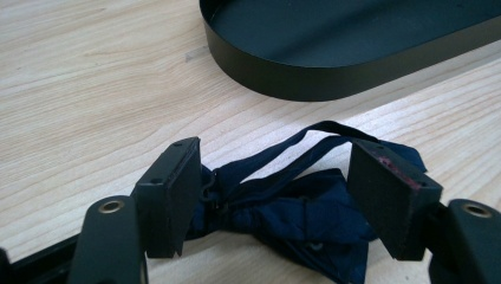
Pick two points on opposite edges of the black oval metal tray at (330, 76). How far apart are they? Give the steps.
True size ~ 18.8 cm
Opposite edges: (210, 50), (470, 50)
Size in pixels = 470 - 210 = 260 px
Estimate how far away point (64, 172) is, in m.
0.147
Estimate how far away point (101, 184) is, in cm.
14.3
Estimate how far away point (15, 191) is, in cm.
14.2
